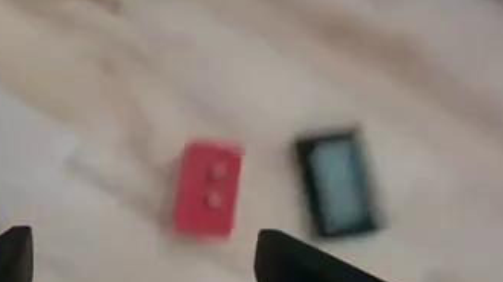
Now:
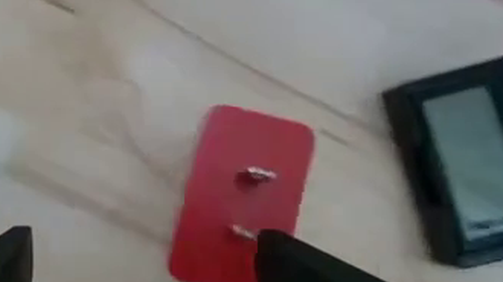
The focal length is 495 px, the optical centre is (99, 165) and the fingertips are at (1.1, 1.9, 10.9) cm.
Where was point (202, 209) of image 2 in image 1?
[187, 193]
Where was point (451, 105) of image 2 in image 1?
[329, 151]
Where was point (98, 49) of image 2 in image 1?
[126, 97]
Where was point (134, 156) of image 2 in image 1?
[145, 164]
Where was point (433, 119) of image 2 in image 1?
[318, 157]
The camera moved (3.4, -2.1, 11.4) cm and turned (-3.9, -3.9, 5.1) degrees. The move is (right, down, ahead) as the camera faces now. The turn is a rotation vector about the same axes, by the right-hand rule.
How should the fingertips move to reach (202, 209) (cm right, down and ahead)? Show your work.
Same point in image 1: (187, 193)
Lens distortion: small
Corrected for the turn = (187, 193) rotated by (3.9, 3.9, -5.1) degrees = (223, 150)
Parallax in y = 150 − 209 = -59 px
Pixels from centre = 150 − 165 = -15 px
Depth = (focal length × move down − pixels from centre × move ahead) / parallax = (495 × (-2.1) − (-15) × 11.4) / (-59) = (-1039.5 − (-171)) / (-59) = -868.5 / (-59) = 14.7 cm
Right of the camera = (x − centre x) × depth / focal length = (202 − 99) × 14.7 / 495 = 3.1 cm
Down from the camera = (y − centre y) × depth / focal length = (209 − 165) × 14.7 / 495 = 1.3 cm
Offset = (right, down, depth) − fingertips = (3.1, 1.3, 14.7) − (1.1, 1.9, 10.9) = (2.0, -0.6, 3.8) cm
Between the fingers? no
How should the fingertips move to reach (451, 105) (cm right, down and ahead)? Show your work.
Same point in image 1: (329, 151)
Lens distortion: small
Corrected for the turn = (329, 151) rotated by (3.9, 3.9, -5.1) degrees = (369, 93)
Parallax in x = 369 − 451 = -82 px
Pixels from centre = 369 − 99 = 270 px
Depth = (focal length × move right − pixels from centre × move ahead) / parallax = (495 × 3.4 − 270 × 11.4) / (-82) = (1683 − 3078) / (-82) = -1395 / (-82) = 17.0 cm
Right of the camera = (x − centre x) × depth / focal length = (451 − 99) × 17.0 / 495 = 12.1 cm
Down from the camera = (y − centre y) × depth / focal length = (105 − 165) × 17.0 / 495 = -2.1 cm
Offset = (right, down, depth) − fingertips = (12.1, -2.1, 17.0) − (1.1, 1.9, 10.9) = (11.0, -4.0, 6.1) cm
Between the fingers? no
